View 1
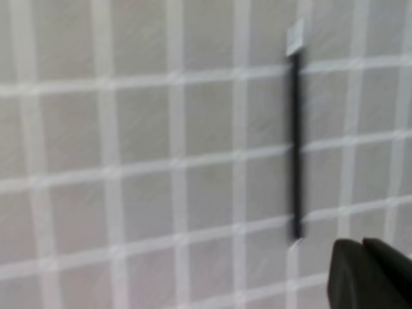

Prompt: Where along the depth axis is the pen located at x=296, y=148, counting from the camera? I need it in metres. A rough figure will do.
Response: 0.32 m.

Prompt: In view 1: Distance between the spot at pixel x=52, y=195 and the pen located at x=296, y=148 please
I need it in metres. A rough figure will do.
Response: 0.19 m.

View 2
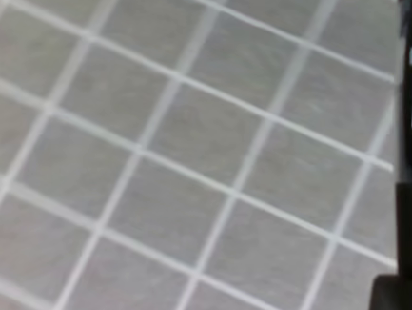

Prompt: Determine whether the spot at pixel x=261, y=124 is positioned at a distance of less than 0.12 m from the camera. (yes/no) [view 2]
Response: No.

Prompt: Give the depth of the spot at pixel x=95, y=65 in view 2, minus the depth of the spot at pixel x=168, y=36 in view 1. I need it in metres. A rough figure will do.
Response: 0.05 m.

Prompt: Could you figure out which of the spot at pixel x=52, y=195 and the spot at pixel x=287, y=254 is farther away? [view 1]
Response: The spot at pixel x=287, y=254.

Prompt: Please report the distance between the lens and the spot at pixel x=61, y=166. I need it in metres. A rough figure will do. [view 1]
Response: 0.26 m.

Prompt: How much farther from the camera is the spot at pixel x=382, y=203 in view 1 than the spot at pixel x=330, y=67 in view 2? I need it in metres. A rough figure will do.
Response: 0.05 m.

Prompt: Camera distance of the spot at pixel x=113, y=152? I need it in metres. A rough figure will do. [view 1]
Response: 0.27 m.

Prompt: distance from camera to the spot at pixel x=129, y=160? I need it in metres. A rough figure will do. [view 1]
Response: 0.28 m.

